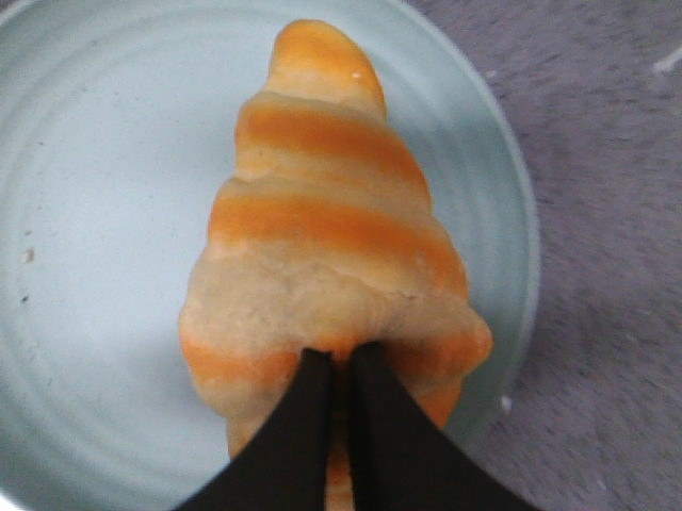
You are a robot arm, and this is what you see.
Estimate how far from the lens the spot at x=286, y=279 is. Round it. Write numbers in words.
Eleven centimetres.

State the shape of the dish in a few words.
Round, with a curved rim

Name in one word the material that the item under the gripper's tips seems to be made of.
Bread

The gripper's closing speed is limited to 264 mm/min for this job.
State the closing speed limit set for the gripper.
264 mm/min

Who's farther from the camera here, the plate located at x=97, y=213 or the spot at x=636, y=191?
The spot at x=636, y=191.

Of the spot at x=537, y=352 and the spot at x=54, y=411, which sits deeper in the scene?
The spot at x=537, y=352.

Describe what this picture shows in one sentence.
A dark two-fingered gripper reaches over a tapered, ridged, orange-and-cream item that looks like a bread roll, lying on a pale blue-green plate on a speckled grey surface.

